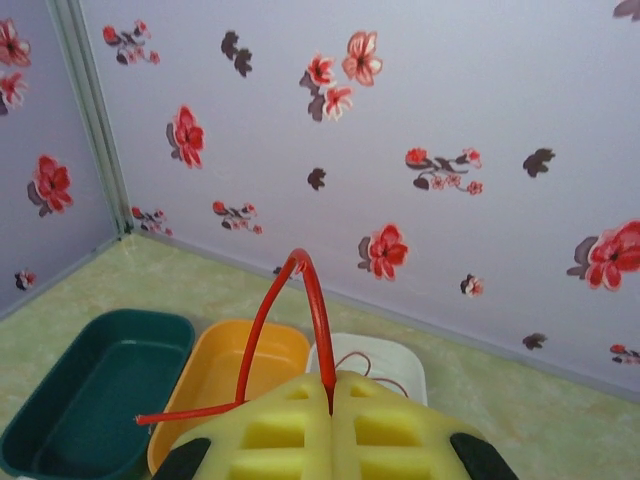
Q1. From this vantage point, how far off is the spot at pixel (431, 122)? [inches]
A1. The camera is 21.6in from the spot at pixel (431, 122).

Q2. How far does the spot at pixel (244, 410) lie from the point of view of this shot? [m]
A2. It's roughly 0.073m from the lens.

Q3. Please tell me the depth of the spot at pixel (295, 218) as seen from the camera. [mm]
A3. Approximately 725mm.

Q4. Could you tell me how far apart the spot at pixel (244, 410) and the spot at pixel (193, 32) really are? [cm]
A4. I get 67.8cm.

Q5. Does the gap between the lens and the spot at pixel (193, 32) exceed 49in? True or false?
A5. False.

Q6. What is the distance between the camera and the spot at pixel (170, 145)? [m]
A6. Close to 0.750m.

